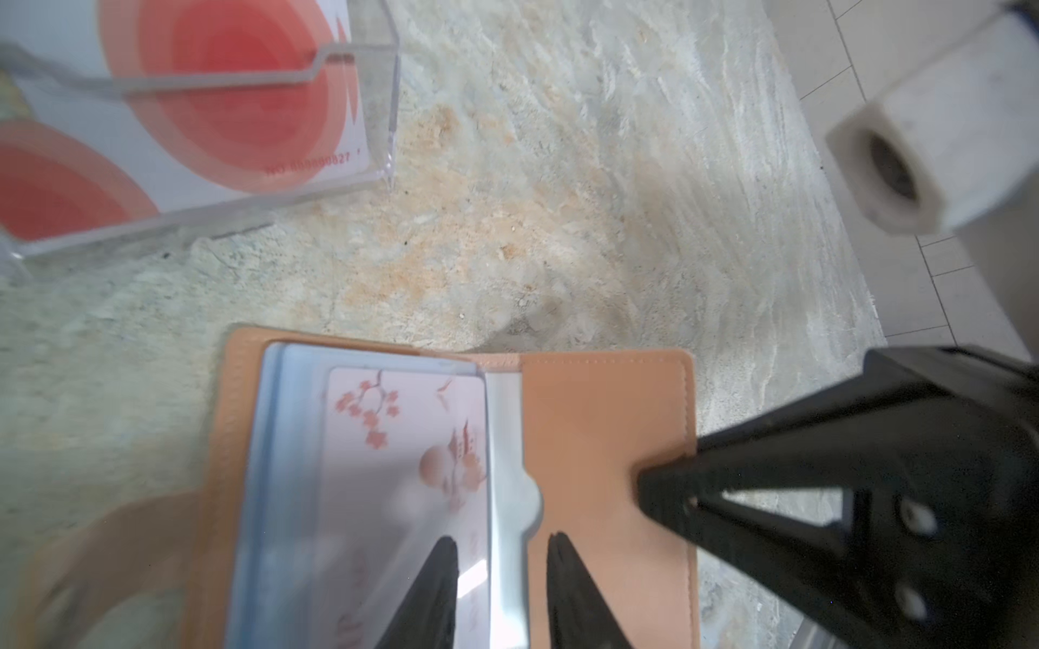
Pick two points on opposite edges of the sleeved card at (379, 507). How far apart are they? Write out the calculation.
Physical size ≈ 5.0 cm
Opposite edges: (317, 507), (487, 507)
Size in the image = 487 − 317 = 170 px
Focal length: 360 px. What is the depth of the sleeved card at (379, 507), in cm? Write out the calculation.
Distance = focal length × physical size / size in the image = 360 × 5.0 / 170 = 10.6 cm
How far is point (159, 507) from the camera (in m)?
0.088
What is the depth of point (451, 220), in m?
0.148
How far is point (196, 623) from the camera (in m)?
0.086
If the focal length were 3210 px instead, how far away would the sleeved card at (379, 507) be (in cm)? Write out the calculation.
Distance = focal length × physical size / size in the image = 3210 × 5.0 / 170 = 94.4 cm
